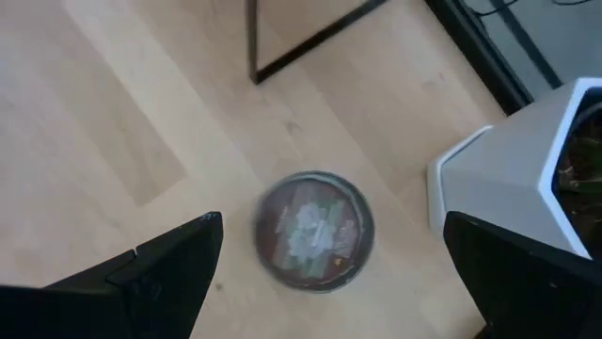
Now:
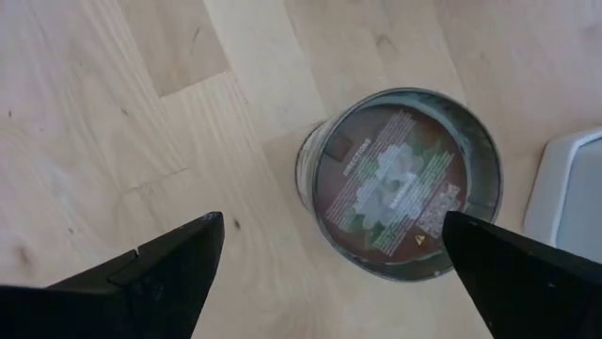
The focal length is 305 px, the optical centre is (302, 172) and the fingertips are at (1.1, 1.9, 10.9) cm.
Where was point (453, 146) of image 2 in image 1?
[342, 195]
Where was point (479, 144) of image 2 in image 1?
[355, 191]
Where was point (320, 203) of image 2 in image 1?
[266, 257]
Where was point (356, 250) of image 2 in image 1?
[299, 280]
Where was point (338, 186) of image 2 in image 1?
[275, 241]
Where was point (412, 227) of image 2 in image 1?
[330, 254]
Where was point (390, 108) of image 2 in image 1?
[296, 183]
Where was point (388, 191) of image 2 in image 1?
[308, 236]
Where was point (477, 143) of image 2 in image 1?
[354, 191]
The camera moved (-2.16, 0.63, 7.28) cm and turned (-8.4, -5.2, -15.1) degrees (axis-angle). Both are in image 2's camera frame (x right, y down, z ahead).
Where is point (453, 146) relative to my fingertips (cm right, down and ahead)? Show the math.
Same point in image 1: (342, 195)
Lens distortion: small
Without the rotation = (342, 195) rotated by (8.4, 5.2, 15.1) degrees = (369, 164)
Disparity in x = 369 - 453 = -84 px
Pixels from centre = 369 - 302 = 67 px
Depth = (focal length * move right - pixels from centre * move ahead) / disparity = (305 * (-2.16) - 67 * 7.28) / (-84) = (-658.8 - 487.76) / (-84) = -1146.56 / (-84) = 13.6 cm
Right of the camera = (x - centre x) * depth / focal length = (453 - 302) * 13.6 / 305 = 6.7 cm
Down from the camera = (y - centre y) * depth / focal length = (146 - 172) * 13.6 / 305 = -1.2 cm
Offset = (right, down, depth) - fingertips = (6.7, -1.2, 13.6) - (1.1, 1.9, 10.9) = (5.6, -3.1, 2.7) cm
If I closed now, would that point be between the fingertips? no
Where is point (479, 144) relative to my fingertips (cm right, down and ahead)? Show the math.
Same point in image 1: (355, 191)
Lens distortion: small
Without the rotation = (355, 191) rotated by (8.4, 5.2, 15.1) degrees = (383, 164)
Disparity in x = 383 - 479 = -96 px
Pixels from centre = 383 - 302 = 81 px
Depth = (focal length * move right - pixels from centre * move ahead) / disparity = (305 * (-2.16) - 81 * 7.28) / (-96) = (-658.8 - 589.68) / (-96) = -1248.48 / (-96) = 13.0 cm
Right of the camera = (x - centre x) * depth / focal length = (479 - 302) * 13.0 / 305 = 7.5 cm
Down from the camera = (y - centre y) * depth / focal length = (144 - 172) * 13.0 / 305 = -1.2 cm
Offset = (right, down, depth) - fingertips = (7.5, -1.2, 13.0) - (1.1, 1.9, 10.9) = (6.4, -3.1, 2.1) cm
If I closed now, would that point be between the fingertips? no
